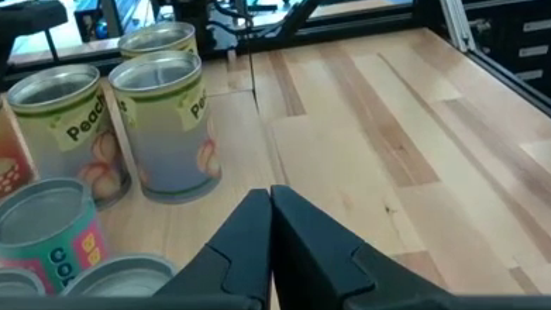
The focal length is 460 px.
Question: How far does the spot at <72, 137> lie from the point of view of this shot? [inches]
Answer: 12.2 in

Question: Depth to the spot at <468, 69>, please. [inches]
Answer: 23.5 in

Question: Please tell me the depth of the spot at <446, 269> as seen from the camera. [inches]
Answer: 13.3 in

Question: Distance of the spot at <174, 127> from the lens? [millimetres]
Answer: 316 mm

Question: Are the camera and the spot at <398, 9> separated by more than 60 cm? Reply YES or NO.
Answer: YES

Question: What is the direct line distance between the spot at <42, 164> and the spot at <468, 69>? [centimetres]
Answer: 51.0 cm

